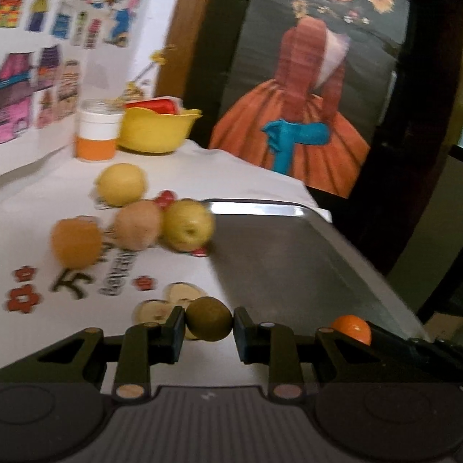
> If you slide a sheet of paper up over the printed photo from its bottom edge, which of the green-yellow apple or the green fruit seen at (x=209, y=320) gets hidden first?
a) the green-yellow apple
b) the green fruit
b
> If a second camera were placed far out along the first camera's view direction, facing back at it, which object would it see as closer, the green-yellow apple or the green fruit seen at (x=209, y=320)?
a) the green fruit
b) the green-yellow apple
b
